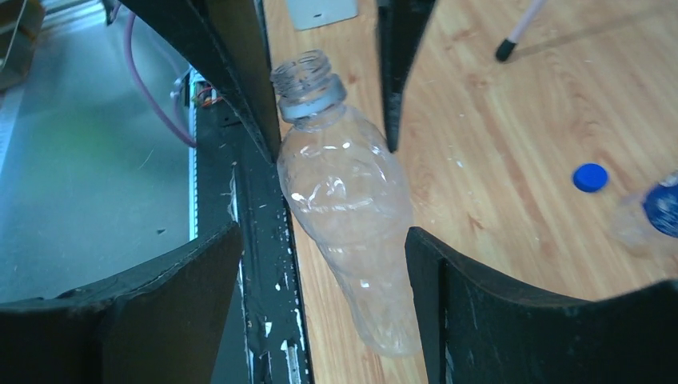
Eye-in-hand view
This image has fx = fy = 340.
> Looking at this frame, how far are the fingertips from the bottle seen at [340, 171]? Measure in mm. No need to be exact. Say it as you would aloud.
twenty-eight millimetres
> Looking at this frame, how far are the fingertips from the blue cap seen at [589, 178]? Measure in mm. No need to be exact. Say it as you would aloud.
three hundred forty-six millimetres
